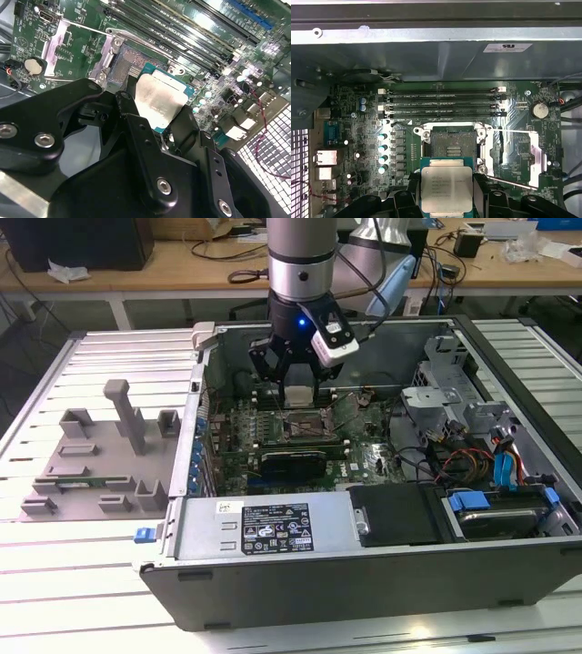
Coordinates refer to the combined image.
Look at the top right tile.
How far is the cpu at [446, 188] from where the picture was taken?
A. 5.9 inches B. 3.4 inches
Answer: A
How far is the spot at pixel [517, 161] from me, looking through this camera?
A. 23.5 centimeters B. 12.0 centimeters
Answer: A
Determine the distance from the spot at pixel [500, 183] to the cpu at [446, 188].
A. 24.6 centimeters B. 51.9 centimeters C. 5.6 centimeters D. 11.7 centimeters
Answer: D
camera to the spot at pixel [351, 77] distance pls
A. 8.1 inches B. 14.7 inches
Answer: A
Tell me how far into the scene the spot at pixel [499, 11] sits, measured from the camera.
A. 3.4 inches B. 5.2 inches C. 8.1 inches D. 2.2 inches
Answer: A
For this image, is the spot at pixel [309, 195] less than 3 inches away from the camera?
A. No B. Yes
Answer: A
